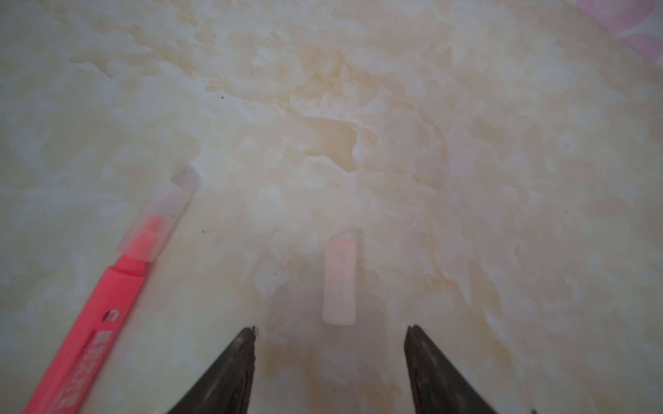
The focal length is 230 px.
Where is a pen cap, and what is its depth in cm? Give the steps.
Location: (148, 235)
Opposite edges: (141, 211), (172, 231)
Apparent size = √((172 − 141)² + (231 − 211)²) = 37 px
Actual size ≈ 1.8 cm
Depth = focal length × actual size / apparent size = 230 × 1.8 / 37 = 11.2 cm
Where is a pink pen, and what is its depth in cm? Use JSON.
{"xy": [58, 395], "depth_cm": 8.9}
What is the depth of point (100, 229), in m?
0.116
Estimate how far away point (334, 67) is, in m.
0.152
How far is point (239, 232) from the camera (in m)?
0.121
